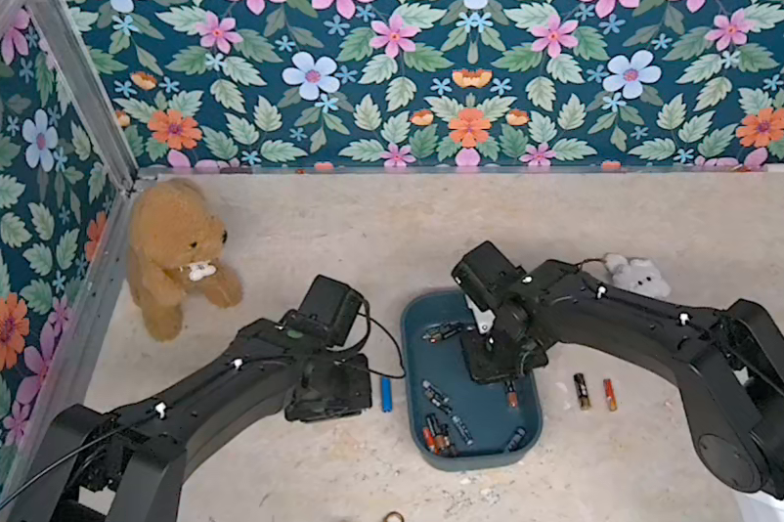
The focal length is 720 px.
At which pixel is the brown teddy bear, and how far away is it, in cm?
(176, 241), 91.1 cm
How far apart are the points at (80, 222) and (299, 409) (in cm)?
56.4
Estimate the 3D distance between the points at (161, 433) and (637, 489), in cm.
62.1
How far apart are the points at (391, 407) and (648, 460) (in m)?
0.338
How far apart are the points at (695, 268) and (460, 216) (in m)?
0.375
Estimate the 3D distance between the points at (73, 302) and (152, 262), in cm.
29.9
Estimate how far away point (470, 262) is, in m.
0.818
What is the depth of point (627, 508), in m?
0.878
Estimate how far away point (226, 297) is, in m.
1.044
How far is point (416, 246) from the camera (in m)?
1.137
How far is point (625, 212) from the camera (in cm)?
117.9
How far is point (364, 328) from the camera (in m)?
0.797
